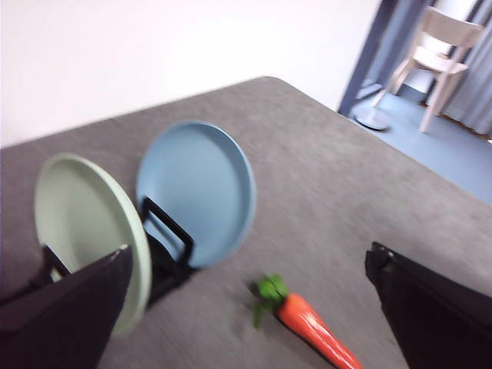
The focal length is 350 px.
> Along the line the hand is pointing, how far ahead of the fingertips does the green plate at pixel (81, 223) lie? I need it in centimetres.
28.2 cm.
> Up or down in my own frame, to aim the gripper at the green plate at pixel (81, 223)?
Go down.
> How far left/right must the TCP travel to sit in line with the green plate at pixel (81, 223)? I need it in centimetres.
About 21.1 cm to the left.
